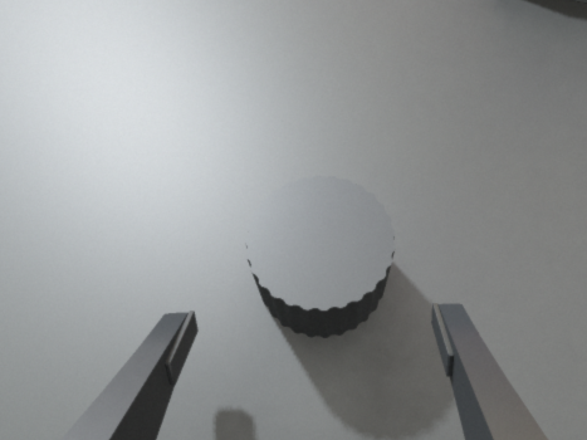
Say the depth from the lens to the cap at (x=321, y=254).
13.1 cm

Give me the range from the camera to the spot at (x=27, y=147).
19.5 cm

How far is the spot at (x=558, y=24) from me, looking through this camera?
21.3 cm

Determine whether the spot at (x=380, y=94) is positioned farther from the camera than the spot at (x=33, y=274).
yes

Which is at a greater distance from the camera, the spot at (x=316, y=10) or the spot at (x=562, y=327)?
the spot at (x=316, y=10)

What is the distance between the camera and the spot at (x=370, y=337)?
14.6 cm

